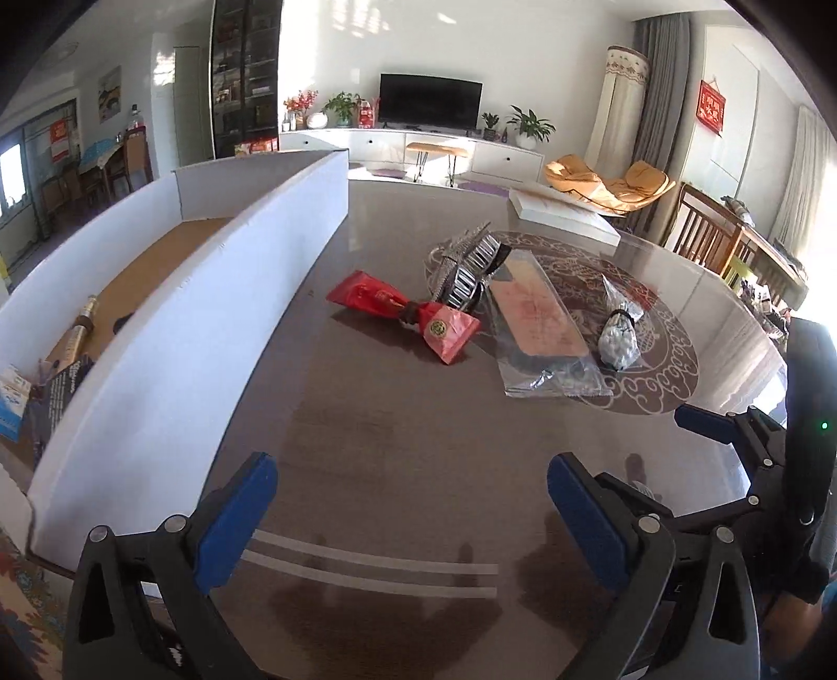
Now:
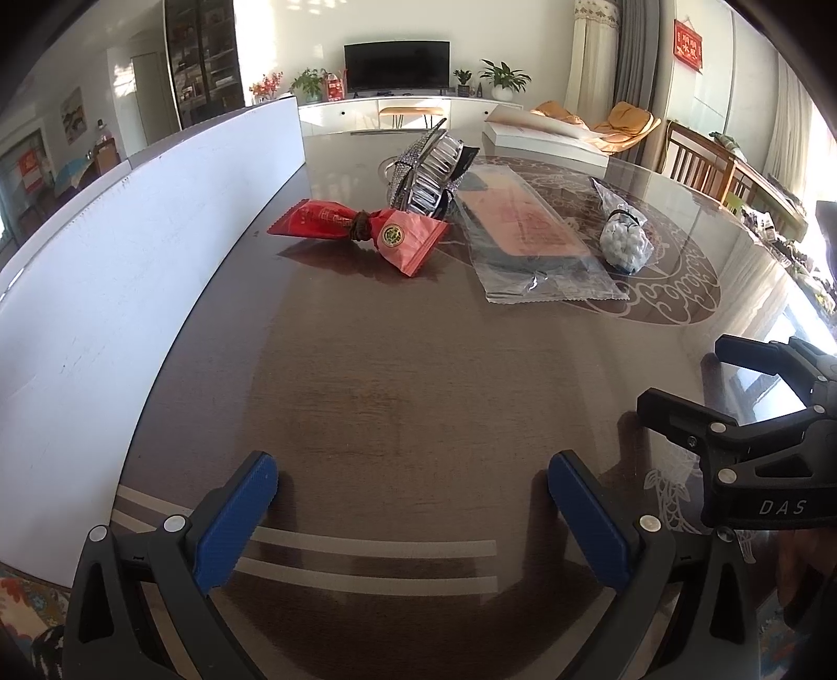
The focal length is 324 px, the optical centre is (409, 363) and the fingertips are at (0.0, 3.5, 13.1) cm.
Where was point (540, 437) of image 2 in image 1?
[534, 497]
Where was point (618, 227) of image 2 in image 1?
[614, 332]
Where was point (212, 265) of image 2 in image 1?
[274, 319]
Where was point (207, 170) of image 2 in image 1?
[279, 234]
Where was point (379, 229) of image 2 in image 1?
[427, 321]
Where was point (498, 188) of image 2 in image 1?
[521, 280]
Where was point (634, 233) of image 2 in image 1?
[627, 337]
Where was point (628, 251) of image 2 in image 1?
[619, 352]
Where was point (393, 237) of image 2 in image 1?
[438, 330]
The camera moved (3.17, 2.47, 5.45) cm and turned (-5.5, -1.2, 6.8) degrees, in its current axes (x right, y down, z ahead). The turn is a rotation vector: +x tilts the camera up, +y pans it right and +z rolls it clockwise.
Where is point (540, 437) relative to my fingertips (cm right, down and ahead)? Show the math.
In image 1: (534, 497)
Lens distortion: too large to triangulate
Estimated depth ≈ 12.3 cm
Right of the camera ≈ 5.4 cm
Down from the camera ≈ 3.0 cm
From the fingertips = (right, down, depth) - fingertips = (5.4, 3.0, 12.3) - (0.0, 3.5, 13.1) = (5.4, -0.5, -0.8) cm
Between the fingers? no
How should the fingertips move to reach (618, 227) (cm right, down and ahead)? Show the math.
In image 1: (614, 332)
Lens distortion: too large to triangulate
Estimated depth ≈ 17.9 cm
Right of the camera ≈ 14.7 cm
Down from the camera ≈ -9.6 cm
From the fingertips = (right, down, depth) - fingertips = (14.7, -9.6, 17.9) - (0.0, 3.5, 13.1) = (14.7, -13.1, 4.8) cm
Between the fingers? no
